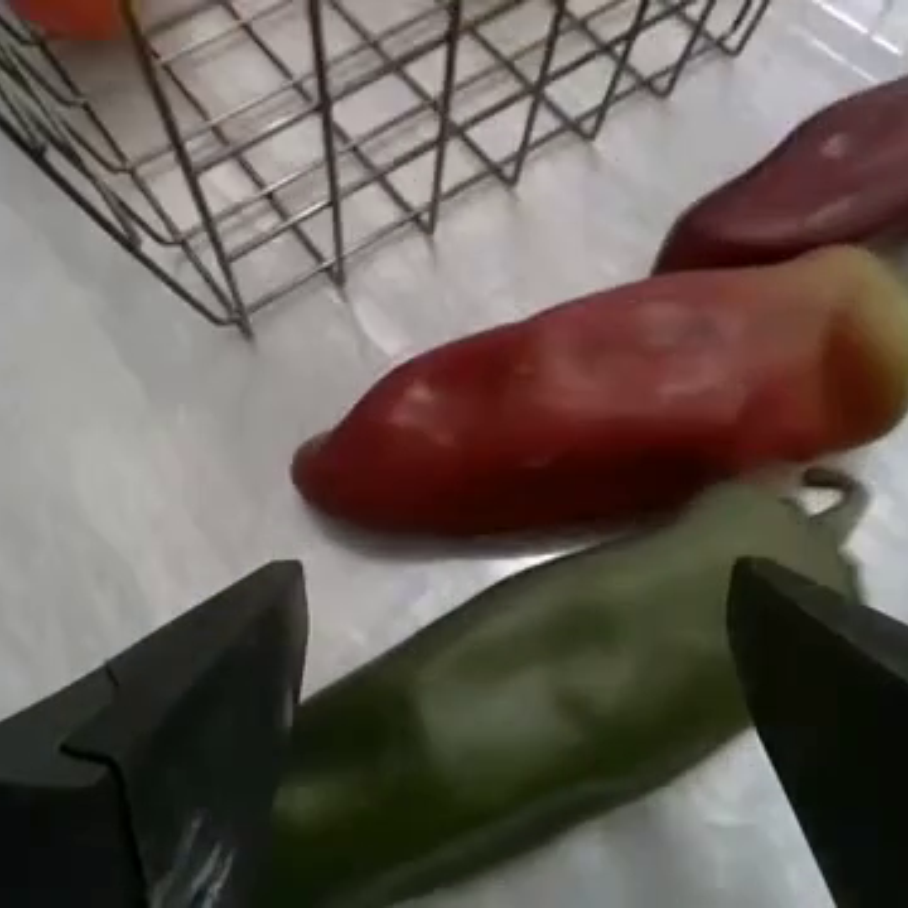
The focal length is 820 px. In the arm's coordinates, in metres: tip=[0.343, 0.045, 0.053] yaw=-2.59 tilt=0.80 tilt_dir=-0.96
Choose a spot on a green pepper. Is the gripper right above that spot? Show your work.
Green pepper: pixel (548, 682)
Where the gripper would land: (509, 641)
Error right in the picture ~ 0.006 m
Error up in the picture ~ -0.006 m
Picture right, in the arm's axes = (cos(yaw), sin(yaw)) = (cos(-2.59), sin(-2.59)) = (-0.852, -0.524)
Picture up, in the arm's axes = (-sin(yaw), cos(yaw)) = (0.524, -0.852)
Move = error right * picture right + error up * picture up = 0.006 * (-0.852, -0.524) + (-0.006) * (0.524, -0.852) = (-0.008, 0.002) m
New position = tip + move = (0.343, 0.045) + (-0.008, 0.002) = (0.335, 0.047) m
Length of the move = sqrt((-0.008)**2 + 0.002**2) = 0.008 m
Lined up (within 0.02 m)? 0.008 < 0.02, so yes
